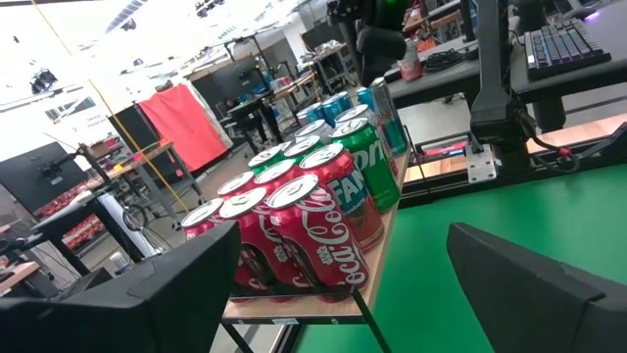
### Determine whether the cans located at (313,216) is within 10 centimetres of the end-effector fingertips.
No

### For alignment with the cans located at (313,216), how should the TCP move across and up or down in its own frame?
Left: 1.3 centimetres and down: 7.0 centimetres

